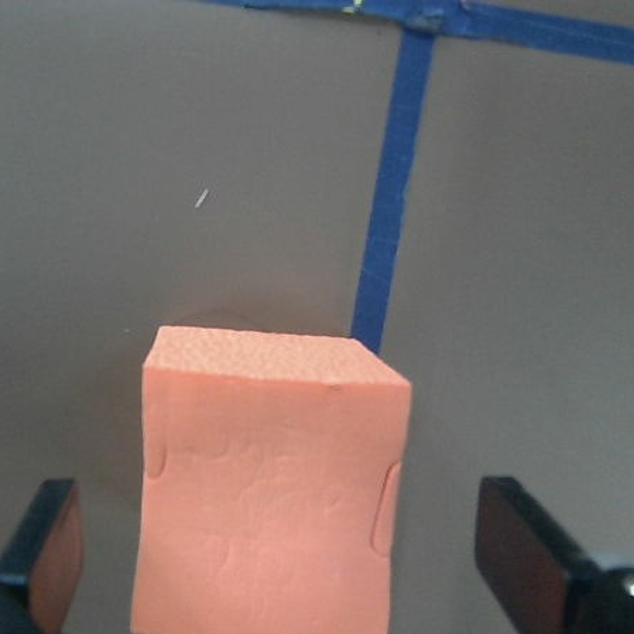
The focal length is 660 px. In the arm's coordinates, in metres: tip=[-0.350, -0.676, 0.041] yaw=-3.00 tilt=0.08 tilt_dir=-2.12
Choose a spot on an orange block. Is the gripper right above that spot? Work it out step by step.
Orange block: at (276, 431)
Where the gripper would land: (276, 497)
Offset right in the image ≈ -0.001 m
Offset up in the image ≈ 0.020 m
Image right, in the arm's axes = (cos(yaw), sin(yaw)) = (cos(-3.00), sin(-3.00)) = (-0.990, -0.141)
Image up, in the arm's axes = (-sin(yaw), cos(yaw)) = (0.141, -0.990)
Move = offset right × image right + offset up × image up = -0.001 × (-0.990, -0.141) + 0.020 × (0.141, -0.990) = (0.004, -0.020) m
New position = tip + move = (-0.350, -0.676) + (0.004, -0.020) = (-0.346, -0.696) m
Length of the move = √(0.004² + (-0.020)²) = 0.02040 m
Lined up (within 0.02 m)? 0.02040 ≥ 0.02, so no
